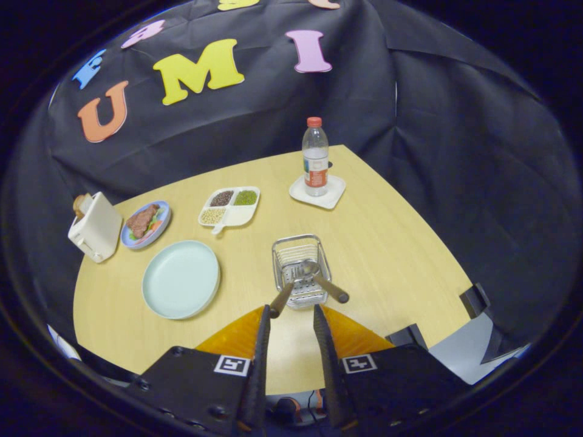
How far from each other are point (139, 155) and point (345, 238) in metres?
0.95

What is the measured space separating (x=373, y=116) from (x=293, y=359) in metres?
1.05

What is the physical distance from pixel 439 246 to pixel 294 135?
77.3 centimetres

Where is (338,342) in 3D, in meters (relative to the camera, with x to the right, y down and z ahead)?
(0.025, 0.075, 0.081)

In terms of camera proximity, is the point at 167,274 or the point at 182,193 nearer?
the point at 167,274

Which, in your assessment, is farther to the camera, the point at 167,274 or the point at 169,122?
the point at 169,122

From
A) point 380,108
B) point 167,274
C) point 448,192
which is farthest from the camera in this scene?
point 380,108

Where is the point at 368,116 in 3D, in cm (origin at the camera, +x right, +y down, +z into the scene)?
(36.5, -56.1, 76.0)

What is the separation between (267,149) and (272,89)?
0.33 metres

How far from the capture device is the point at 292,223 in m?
0.46

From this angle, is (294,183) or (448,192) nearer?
(294,183)

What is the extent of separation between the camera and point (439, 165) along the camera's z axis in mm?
622

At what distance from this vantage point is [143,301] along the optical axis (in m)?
0.32

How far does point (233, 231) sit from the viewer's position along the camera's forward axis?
1.516 feet

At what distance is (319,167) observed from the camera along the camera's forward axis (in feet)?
1.46

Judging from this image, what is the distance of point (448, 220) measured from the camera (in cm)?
67.1

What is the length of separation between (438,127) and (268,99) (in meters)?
0.72

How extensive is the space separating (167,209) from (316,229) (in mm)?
458

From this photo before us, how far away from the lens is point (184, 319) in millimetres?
290

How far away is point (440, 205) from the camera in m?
0.70

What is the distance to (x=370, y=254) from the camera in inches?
14.36

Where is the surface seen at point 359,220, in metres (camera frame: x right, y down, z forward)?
(0.159, 0.005, 0.437)

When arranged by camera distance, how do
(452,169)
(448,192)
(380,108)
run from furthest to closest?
(380,108), (448,192), (452,169)
